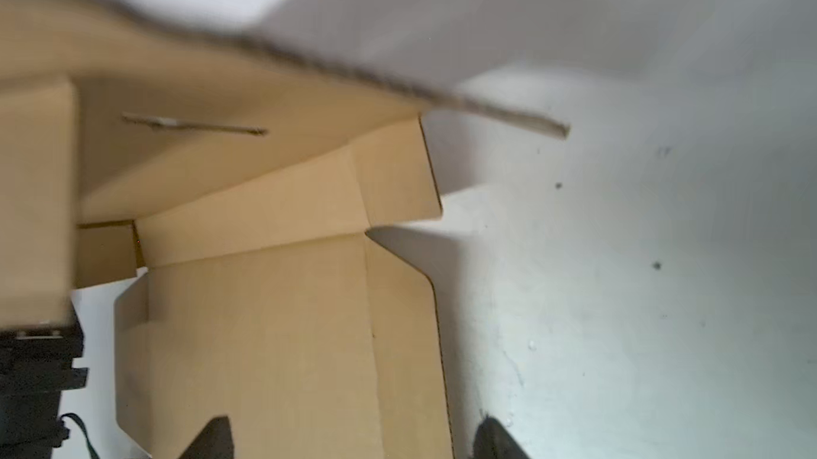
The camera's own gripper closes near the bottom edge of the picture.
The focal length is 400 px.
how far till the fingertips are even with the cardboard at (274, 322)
roughly 13.7 centimetres
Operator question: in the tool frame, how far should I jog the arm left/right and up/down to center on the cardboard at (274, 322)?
left by 5.1 centimetres, down by 8.7 centimetres
